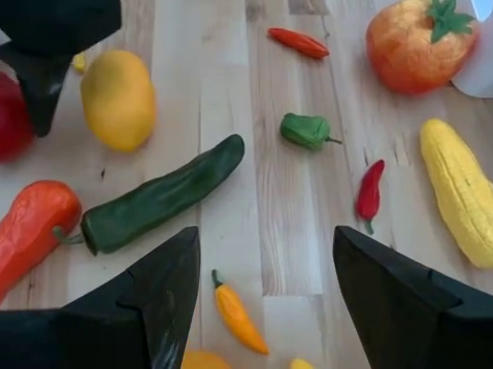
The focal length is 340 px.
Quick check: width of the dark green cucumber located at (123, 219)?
3.0 centimeters.
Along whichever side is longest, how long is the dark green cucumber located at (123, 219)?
12.1 centimeters.
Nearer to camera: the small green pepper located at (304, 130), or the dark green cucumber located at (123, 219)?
The dark green cucumber.
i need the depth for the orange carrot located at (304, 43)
30.4 centimeters.
